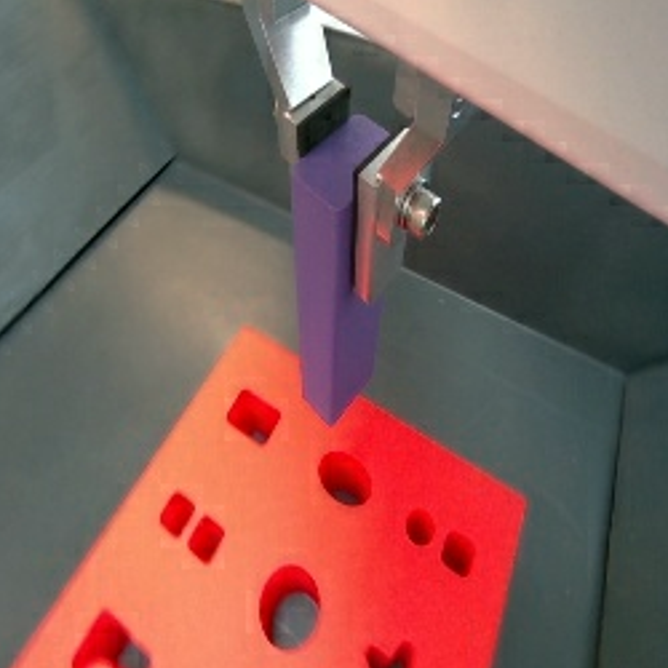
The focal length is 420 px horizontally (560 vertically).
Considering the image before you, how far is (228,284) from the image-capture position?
429mm

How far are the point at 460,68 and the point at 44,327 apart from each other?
0.455 m

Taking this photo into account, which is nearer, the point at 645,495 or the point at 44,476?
the point at 645,495

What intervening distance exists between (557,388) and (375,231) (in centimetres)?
30.9

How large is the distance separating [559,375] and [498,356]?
2.09 inches

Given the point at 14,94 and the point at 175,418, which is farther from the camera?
the point at 14,94

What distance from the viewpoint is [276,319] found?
40.6 cm

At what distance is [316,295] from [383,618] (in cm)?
16.2

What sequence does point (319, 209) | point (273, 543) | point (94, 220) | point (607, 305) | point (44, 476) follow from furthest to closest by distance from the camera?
point (94, 220), point (607, 305), point (44, 476), point (273, 543), point (319, 209)

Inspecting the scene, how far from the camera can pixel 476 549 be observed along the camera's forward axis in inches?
10.06

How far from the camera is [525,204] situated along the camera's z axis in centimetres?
35.5

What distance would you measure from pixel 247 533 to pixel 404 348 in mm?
195

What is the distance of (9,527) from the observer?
1.019ft

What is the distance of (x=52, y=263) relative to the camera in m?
0.431

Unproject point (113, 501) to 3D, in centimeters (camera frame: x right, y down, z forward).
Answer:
(-17.3, 9.8, 32.1)

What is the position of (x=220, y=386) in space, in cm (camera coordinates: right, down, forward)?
(-8.6, 2.9, 31.2)

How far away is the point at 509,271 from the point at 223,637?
0.321 m

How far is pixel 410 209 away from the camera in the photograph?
115 mm

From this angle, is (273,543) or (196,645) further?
(273,543)

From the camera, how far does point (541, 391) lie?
366 millimetres

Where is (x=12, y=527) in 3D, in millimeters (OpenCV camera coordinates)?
(-247, 112, 311)

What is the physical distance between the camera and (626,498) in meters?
0.305

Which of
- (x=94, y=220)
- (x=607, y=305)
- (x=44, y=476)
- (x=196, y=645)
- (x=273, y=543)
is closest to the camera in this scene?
(x=196, y=645)
